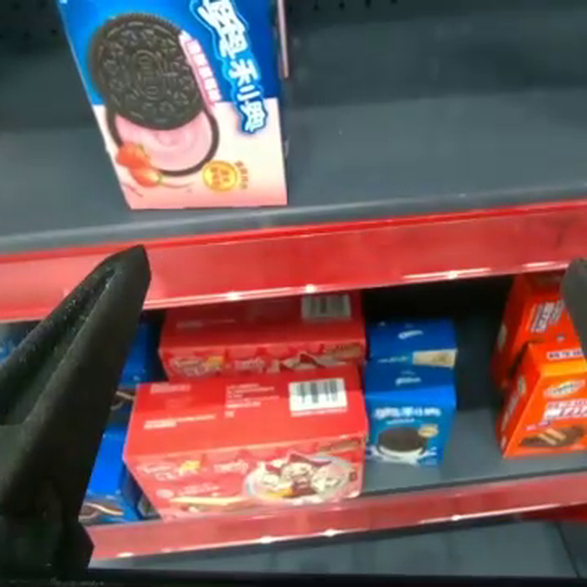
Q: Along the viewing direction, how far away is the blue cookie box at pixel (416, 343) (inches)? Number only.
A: 24.0
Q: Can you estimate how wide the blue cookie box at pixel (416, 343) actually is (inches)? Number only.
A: 2.1
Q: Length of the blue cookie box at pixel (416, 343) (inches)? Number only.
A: 3.9
